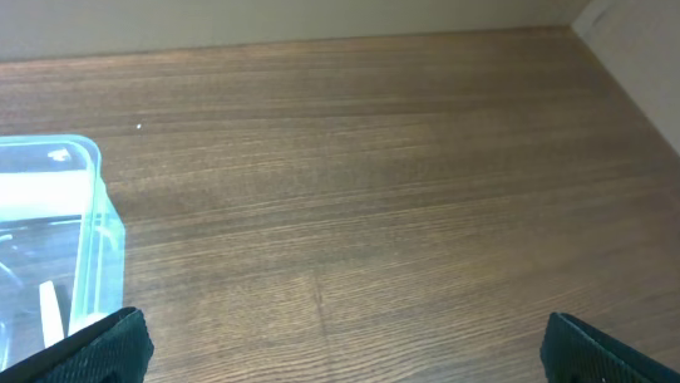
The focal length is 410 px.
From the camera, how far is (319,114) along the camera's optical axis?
1.448ft

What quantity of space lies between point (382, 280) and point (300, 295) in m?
0.071

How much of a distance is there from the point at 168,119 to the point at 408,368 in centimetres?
32.0

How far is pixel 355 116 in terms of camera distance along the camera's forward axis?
44.8 centimetres

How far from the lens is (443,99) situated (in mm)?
484

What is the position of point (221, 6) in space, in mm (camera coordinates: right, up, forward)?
(-126, 197, 428)

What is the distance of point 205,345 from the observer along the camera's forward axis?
30.7 cm

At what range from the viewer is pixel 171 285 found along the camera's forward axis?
0.325 m

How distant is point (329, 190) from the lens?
39.4cm

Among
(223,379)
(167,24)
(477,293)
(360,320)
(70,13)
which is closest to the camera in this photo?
(223,379)

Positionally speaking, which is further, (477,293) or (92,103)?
(92,103)

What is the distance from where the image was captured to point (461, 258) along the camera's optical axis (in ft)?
1.236

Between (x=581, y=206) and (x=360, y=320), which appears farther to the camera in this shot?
(x=581, y=206)

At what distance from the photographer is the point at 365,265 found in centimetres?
35.9

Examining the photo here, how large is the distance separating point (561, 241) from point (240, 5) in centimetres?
41.4

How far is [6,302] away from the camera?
0.986ft

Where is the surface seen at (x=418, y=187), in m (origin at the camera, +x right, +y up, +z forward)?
(0.080, 0.004, 0.412)

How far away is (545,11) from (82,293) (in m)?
0.643

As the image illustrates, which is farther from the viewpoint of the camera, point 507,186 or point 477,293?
point 507,186

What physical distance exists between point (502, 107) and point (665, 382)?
0.475 m

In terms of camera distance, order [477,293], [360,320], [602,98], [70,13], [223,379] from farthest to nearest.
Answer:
[602,98], [70,13], [477,293], [360,320], [223,379]

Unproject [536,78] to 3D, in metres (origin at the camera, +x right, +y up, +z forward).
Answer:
(0.262, 0.151, 0.534)

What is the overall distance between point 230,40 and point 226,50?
0.012 m
